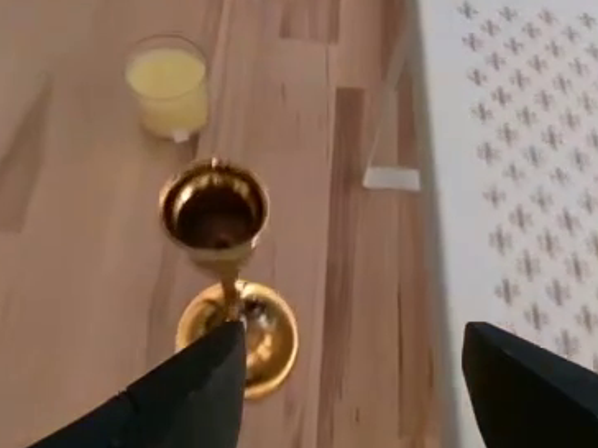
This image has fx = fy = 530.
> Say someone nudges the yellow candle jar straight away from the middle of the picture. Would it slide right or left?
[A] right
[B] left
[B]
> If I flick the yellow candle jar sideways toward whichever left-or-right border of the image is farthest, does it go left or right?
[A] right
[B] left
[A]
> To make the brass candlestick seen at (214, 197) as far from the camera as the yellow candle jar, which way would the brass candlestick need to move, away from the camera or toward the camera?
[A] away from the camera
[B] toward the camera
[A]
